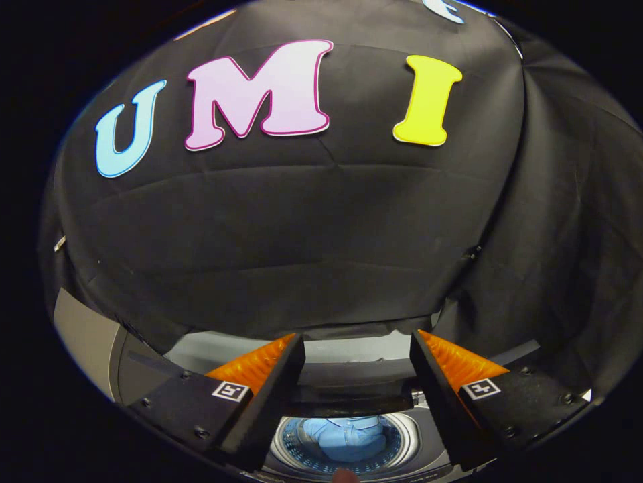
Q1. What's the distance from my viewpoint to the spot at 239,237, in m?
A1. 0.608 m

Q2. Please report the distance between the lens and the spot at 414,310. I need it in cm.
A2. 90.3 cm

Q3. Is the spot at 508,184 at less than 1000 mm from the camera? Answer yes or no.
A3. yes

